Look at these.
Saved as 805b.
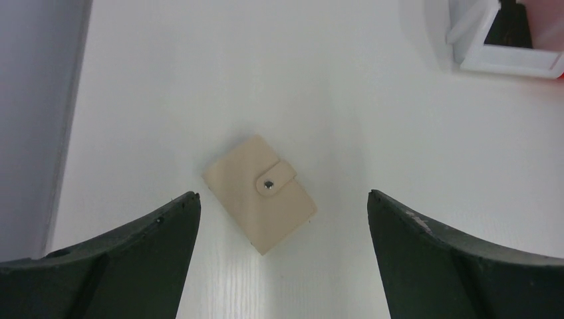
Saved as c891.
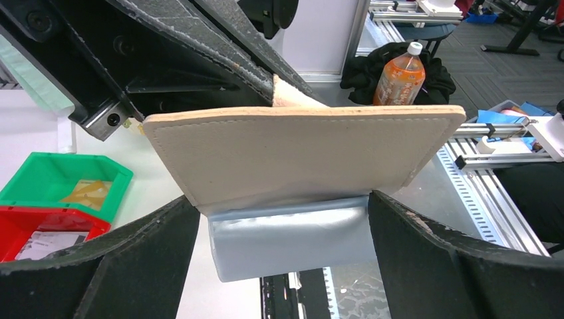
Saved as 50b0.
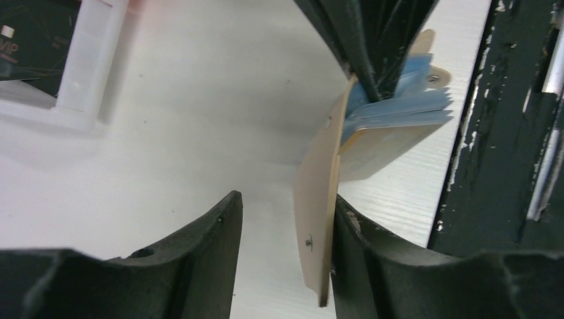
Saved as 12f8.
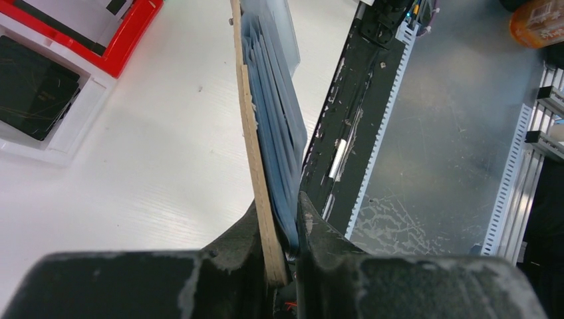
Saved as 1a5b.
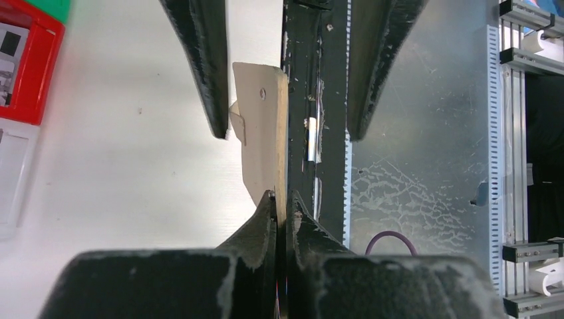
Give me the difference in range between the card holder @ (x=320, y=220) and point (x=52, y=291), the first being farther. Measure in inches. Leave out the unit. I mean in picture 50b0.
3.7
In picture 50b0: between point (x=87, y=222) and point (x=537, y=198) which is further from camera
point (x=87, y=222)
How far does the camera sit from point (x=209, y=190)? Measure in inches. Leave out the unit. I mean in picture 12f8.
16.6
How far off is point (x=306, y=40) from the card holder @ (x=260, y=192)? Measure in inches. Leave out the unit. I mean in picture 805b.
8.1
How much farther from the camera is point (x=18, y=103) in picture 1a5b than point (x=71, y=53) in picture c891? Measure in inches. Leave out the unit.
7.2
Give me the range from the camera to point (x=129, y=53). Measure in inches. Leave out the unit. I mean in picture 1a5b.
14.7
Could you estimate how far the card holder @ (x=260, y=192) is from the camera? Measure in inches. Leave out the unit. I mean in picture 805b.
11.3
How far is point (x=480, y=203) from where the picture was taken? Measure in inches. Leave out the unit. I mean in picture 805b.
12.6
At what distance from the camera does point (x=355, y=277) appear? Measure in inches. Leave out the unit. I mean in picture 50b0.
3.2
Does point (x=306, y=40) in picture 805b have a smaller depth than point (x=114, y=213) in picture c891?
Yep.
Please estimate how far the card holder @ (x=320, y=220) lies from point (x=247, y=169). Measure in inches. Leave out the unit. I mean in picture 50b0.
5.5
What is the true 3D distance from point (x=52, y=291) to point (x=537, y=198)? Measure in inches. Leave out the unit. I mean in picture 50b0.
11.4
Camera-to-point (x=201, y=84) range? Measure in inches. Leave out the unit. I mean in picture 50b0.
10.1
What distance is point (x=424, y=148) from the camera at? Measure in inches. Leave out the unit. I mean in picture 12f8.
22.0
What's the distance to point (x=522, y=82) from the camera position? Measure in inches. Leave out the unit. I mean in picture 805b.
14.3
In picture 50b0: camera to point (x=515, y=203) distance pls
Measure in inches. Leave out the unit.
8.8
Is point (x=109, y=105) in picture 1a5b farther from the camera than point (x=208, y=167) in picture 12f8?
Nope.
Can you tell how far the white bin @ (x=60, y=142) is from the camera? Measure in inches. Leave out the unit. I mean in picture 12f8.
12.9
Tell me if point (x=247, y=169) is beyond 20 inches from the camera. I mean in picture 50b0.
Nope.
